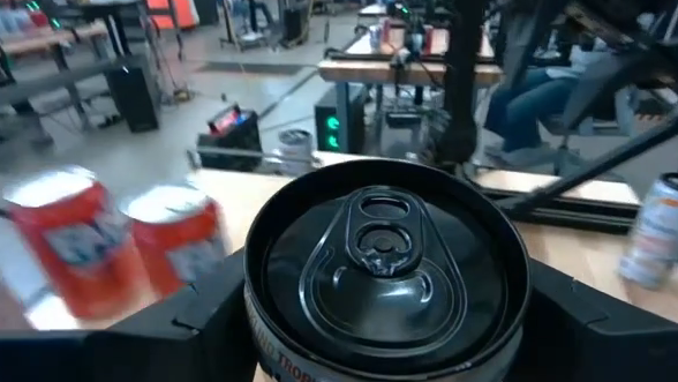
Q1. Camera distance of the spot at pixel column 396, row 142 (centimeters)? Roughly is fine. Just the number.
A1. 280

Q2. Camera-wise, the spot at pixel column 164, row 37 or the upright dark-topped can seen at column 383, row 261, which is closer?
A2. upright dark-topped can seen at column 383, row 261

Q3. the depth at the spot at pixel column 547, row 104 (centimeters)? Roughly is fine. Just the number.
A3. 173

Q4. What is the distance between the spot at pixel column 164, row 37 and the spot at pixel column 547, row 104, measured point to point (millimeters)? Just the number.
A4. 5516

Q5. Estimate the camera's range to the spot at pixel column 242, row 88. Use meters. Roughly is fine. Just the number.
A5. 4.43

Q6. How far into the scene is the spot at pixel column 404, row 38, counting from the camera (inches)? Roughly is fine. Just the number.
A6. 60

